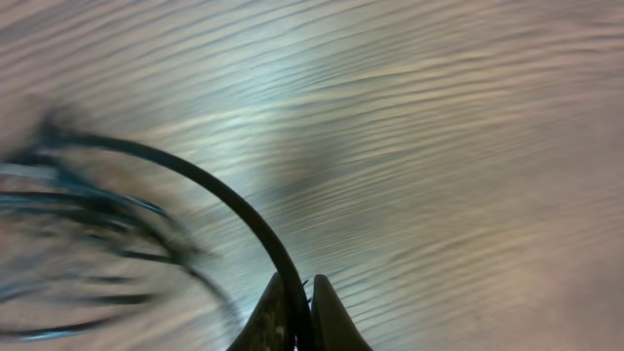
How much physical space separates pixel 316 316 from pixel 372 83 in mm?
232

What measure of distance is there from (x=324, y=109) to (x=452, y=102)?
0.374 ft

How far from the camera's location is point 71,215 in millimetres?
262

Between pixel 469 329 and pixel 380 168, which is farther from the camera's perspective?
pixel 469 329

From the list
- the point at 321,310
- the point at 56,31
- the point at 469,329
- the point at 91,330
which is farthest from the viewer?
the point at 469,329

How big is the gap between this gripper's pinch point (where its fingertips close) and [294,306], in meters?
0.015

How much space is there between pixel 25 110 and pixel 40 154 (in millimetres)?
35

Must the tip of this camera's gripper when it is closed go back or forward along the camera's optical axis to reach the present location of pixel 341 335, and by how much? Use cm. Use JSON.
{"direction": "back", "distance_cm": 3.5}

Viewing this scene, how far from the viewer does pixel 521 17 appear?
270 mm

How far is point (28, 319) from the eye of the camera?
10.73 inches

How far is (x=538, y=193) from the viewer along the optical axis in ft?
0.977

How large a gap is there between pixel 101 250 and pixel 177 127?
12.5 centimetres

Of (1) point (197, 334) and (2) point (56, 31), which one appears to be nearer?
(2) point (56, 31)

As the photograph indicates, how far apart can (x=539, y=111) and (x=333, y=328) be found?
12.39 inches

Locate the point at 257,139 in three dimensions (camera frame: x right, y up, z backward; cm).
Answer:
(-4.3, 2.9, -26.6)

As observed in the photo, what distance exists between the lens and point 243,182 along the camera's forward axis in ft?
0.888

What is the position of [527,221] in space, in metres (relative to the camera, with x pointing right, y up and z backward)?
(0.211, -0.046, -0.302)

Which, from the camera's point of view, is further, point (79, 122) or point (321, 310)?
point (79, 122)

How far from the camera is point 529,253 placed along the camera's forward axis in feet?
1.008

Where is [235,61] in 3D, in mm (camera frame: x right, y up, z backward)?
(-59, 90, -255)

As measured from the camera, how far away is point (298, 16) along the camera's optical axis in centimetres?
25.4

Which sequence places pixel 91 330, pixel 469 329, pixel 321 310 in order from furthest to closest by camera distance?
pixel 469 329 → pixel 91 330 → pixel 321 310

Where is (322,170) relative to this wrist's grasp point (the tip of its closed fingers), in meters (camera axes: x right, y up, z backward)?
(0.012, 0.038, -0.181)

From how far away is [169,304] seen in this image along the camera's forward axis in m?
0.282

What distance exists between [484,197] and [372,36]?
0.178 m

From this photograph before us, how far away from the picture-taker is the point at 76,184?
0.258 m

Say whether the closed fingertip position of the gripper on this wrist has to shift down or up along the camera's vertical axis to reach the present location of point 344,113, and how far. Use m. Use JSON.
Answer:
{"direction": "up", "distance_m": 0.086}
